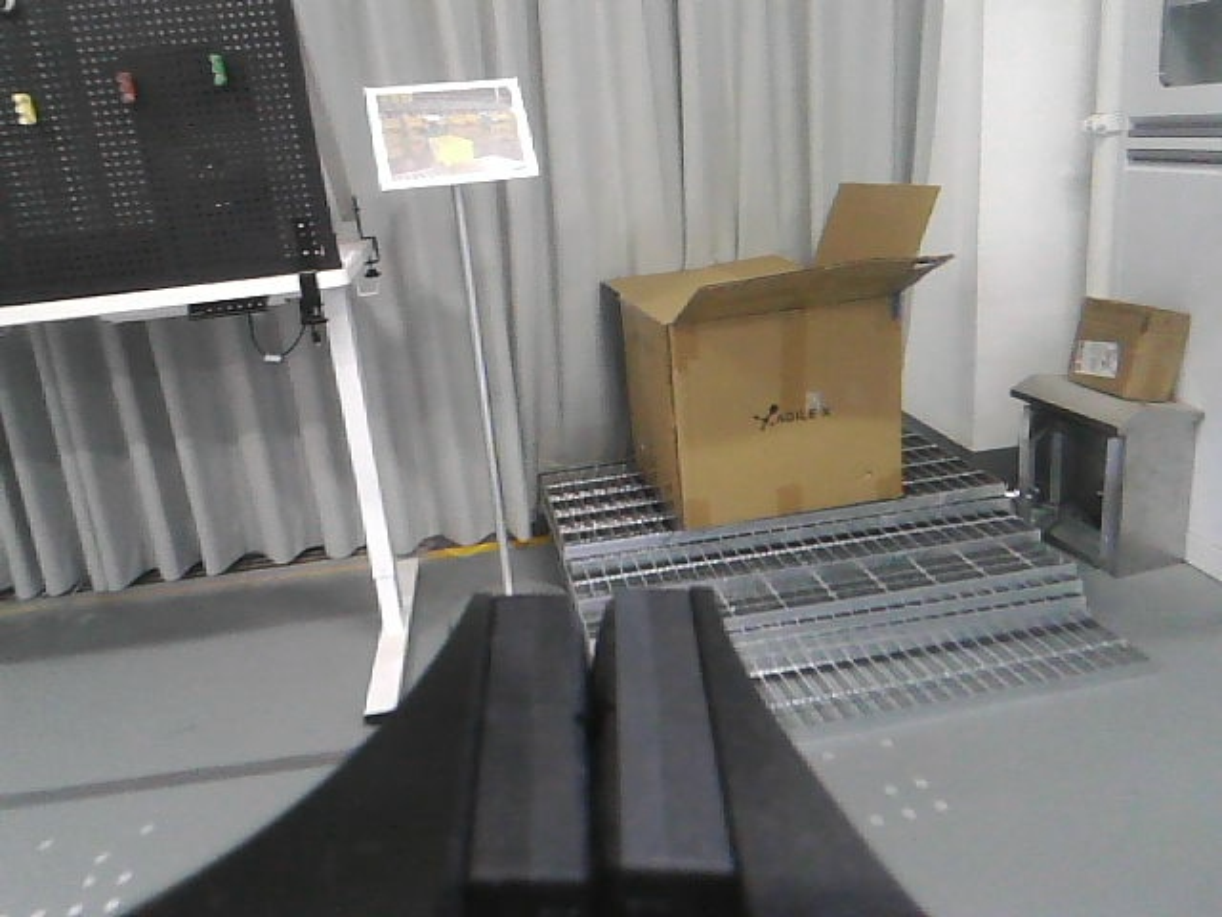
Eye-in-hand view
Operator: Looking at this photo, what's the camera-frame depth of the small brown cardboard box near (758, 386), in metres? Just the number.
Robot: 1.906
